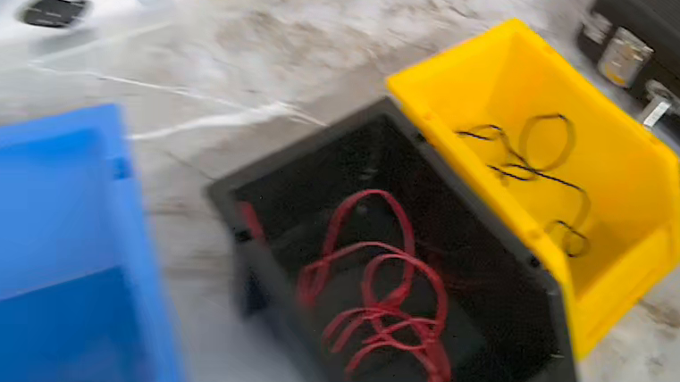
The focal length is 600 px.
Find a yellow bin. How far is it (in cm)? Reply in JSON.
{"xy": [605, 234], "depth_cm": 39.4}
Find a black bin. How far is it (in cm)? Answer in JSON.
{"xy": [277, 200], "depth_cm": 32.9}
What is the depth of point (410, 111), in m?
0.348
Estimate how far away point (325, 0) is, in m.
0.516
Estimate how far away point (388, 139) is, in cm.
34.3
